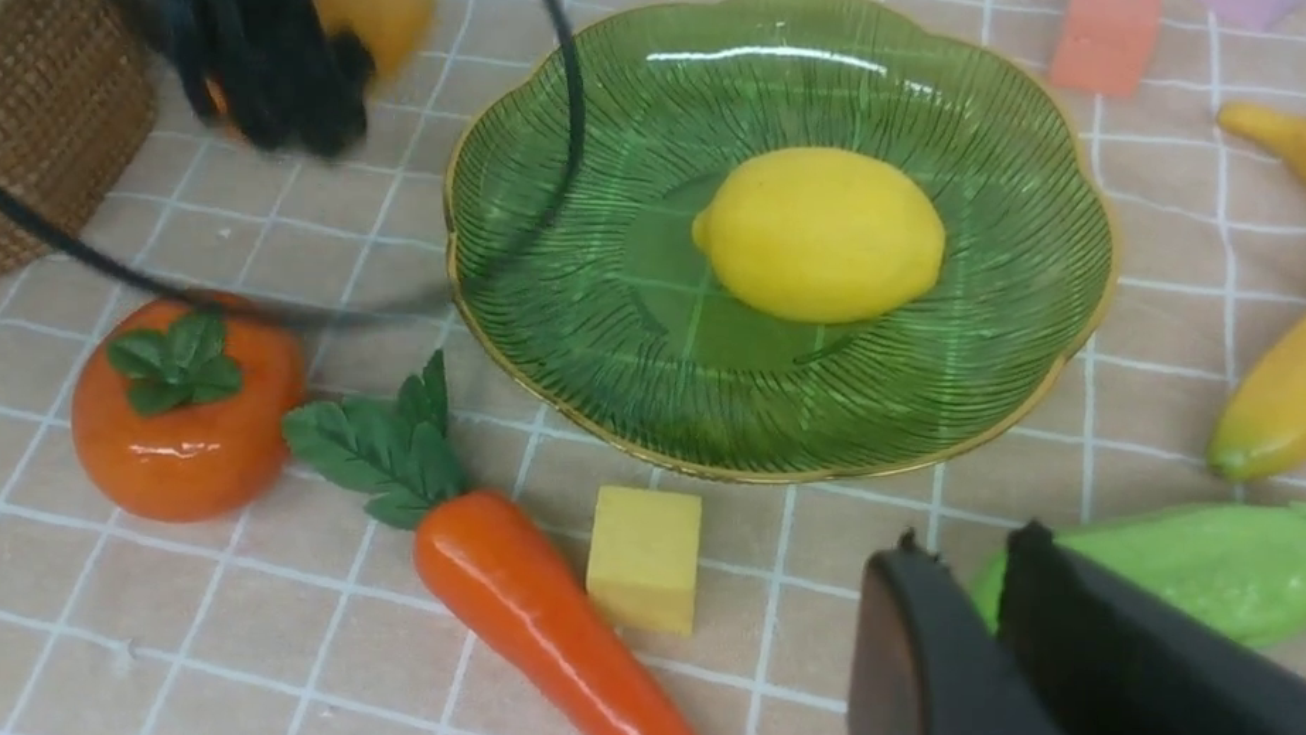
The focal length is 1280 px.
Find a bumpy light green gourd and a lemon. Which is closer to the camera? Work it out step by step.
Bumpy light green gourd: pixel (1241, 564), depth: about 38.2 cm
Lemon: pixel (819, 224), depth: about 45.2 cm
Compare the depths: 38.2 < 45.2
Closer: bumpy light green gourd
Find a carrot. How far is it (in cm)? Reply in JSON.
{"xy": [493, 568], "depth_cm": 41.4}
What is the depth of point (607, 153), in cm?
56.4
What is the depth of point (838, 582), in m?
0.44
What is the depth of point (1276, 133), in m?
0.53
